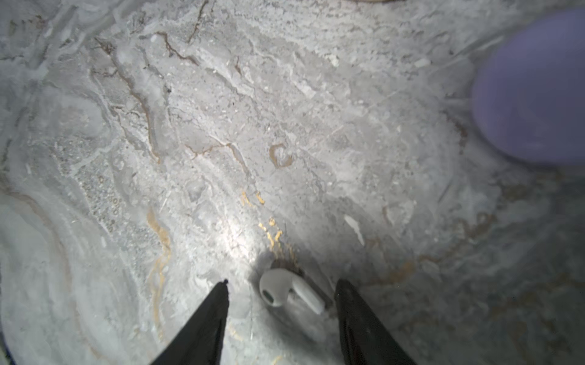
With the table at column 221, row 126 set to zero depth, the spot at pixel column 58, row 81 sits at 0.048 m.
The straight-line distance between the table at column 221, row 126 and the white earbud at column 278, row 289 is 0.089 m.
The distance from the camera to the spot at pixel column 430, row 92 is 0.093 m.
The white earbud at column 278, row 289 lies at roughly 0.093 m from the camera.
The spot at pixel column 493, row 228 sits 0.083 m from the camera.
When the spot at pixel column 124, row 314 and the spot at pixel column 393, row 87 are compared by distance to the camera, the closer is the spot at pixel column 393, row 87.
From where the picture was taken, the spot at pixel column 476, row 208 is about 0.085 m away.
